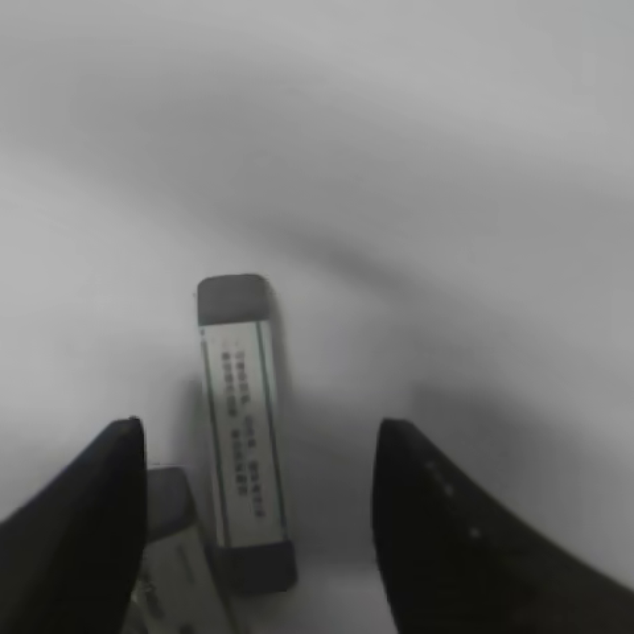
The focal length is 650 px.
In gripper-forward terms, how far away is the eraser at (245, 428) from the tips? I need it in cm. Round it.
That'd be 2 centimeters.
